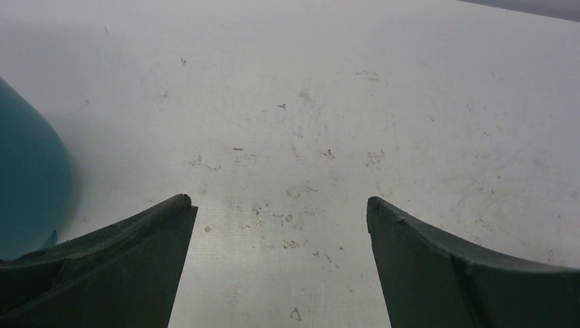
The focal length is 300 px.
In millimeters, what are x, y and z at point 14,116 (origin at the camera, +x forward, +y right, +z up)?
(230, -215, 40)

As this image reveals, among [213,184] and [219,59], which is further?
[219,59]

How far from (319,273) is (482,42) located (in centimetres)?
51.7

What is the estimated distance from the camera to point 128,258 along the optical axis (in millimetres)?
90

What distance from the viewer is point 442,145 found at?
0.450 meters

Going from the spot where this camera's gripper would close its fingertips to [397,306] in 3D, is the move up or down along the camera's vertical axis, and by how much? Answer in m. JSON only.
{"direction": "down", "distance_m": 0.034}

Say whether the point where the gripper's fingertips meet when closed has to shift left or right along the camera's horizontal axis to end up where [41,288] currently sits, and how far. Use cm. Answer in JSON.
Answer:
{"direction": "left", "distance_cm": 4.5}

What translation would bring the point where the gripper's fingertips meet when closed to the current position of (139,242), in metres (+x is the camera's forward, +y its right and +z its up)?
(-0.053, -0.044, -0.008)

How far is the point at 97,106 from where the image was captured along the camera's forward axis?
1.244 ft

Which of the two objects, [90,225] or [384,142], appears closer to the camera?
[90,225]

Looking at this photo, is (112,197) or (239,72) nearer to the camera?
(112,197)

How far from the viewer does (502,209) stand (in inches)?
16.92

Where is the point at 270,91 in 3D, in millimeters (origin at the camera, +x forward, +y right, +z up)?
(430, -26, 110)

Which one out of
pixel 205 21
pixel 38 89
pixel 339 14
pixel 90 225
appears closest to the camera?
pixel 90 225

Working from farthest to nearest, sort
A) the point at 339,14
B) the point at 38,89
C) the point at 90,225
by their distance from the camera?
1. the point at 339,14
2. the point at 38,89
3. the point at 90,225

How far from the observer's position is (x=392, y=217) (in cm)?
11.3

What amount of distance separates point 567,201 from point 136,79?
2.183 ft

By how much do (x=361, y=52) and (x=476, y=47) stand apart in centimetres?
23.1

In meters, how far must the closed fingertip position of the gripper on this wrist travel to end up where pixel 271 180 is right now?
0.237

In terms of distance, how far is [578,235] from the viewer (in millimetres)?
438

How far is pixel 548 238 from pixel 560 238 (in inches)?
0.85

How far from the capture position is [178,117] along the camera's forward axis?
0.393m

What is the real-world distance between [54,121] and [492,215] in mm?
604

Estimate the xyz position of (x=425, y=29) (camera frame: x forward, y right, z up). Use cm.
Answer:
(52.6, 24.6, 24.9)

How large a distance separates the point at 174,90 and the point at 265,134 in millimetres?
139

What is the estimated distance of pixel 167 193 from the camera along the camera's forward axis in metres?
0.358

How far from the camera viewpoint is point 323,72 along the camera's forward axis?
1.499ft
